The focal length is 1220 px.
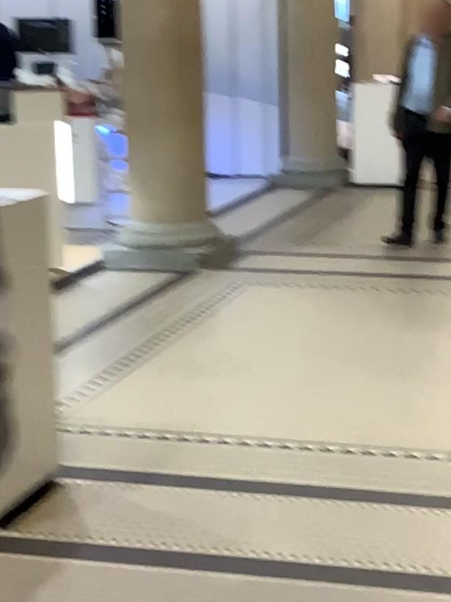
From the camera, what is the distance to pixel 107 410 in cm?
501

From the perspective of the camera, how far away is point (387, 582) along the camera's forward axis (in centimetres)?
343

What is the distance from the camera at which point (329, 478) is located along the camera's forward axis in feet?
13.9

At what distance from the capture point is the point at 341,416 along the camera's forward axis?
486 centimetres

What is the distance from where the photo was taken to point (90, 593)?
341 cm
